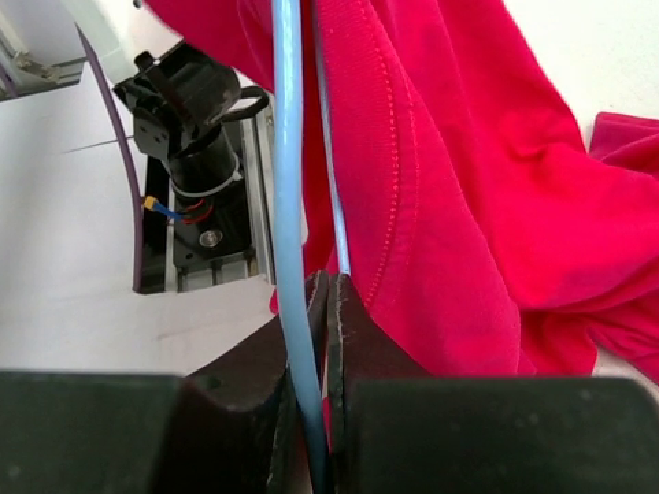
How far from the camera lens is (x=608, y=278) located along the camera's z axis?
1.020 ft

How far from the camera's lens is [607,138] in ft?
1.451

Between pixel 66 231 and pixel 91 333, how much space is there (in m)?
0.131

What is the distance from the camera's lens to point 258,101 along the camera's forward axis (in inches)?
20.90

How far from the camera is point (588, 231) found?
32.0 centimetres

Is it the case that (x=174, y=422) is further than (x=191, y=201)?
No

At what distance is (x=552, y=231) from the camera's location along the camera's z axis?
331 millimetres

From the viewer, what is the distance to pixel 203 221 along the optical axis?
484mm

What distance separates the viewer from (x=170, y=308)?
441 mm

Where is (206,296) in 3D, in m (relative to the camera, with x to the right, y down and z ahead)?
(-0.100, 0.040, 0.443)

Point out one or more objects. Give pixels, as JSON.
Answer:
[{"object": "hanger", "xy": [285, 96]}, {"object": "t-shirt", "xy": [461, 164]}]

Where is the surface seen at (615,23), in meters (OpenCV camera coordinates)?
(0.325, -0.253, 0.583)

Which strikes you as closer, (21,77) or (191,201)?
(191,201)

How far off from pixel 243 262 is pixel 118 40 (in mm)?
194

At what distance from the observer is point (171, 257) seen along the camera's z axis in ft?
1.551

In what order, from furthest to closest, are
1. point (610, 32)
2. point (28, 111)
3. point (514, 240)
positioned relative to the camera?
point (28, 111)
point (610, 32)
point (514, 240)

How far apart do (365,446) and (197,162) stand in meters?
0.458

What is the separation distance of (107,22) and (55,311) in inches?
9.51
